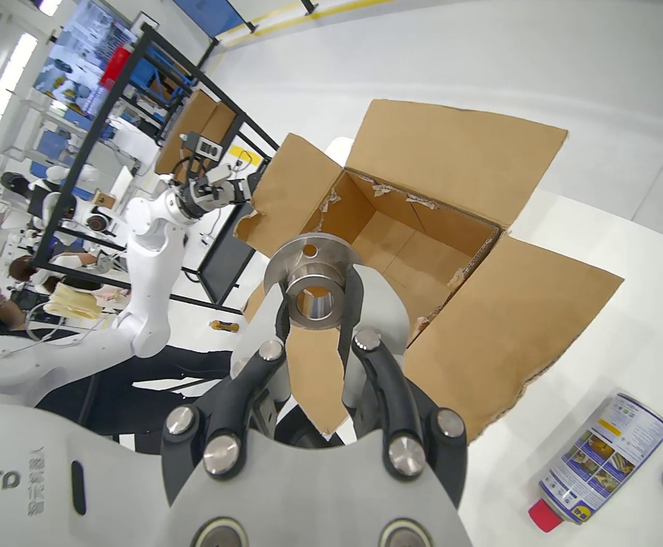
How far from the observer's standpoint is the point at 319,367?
0.383 meters

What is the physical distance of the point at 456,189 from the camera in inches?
13.08

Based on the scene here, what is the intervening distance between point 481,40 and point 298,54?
1.854 m

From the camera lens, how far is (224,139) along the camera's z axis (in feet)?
2.892

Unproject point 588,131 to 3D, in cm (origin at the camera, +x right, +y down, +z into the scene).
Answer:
(102.7, -57.8, 88.1)

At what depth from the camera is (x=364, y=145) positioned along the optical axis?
44.8 cm

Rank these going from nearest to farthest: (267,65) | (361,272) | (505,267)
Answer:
(361,272) → (505,267) → (267,65)

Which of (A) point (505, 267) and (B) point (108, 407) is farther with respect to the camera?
(B) point (108, 407)

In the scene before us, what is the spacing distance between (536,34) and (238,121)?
1.565 meters

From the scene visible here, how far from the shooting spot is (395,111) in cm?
40.5

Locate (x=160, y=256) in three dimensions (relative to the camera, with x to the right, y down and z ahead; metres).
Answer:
(-0.354, -0.046, 0.535)

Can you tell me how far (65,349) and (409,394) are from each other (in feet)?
2.115

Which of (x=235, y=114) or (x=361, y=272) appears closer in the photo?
(x=361, y=272)

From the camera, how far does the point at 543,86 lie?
1026 millimetres

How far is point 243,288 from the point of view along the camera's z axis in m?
1.726

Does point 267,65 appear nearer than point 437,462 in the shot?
No

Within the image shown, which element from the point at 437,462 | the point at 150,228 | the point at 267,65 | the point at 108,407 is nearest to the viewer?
the point at 437,462

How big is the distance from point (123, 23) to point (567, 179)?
16.920 feet

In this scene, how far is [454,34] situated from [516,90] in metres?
0.686

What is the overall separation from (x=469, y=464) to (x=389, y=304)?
0.452 m

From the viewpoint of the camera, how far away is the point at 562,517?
0.930 ft

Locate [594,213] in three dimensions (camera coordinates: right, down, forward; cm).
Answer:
(42.6, -10.4, 36.8)

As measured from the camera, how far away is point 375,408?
7.2cm
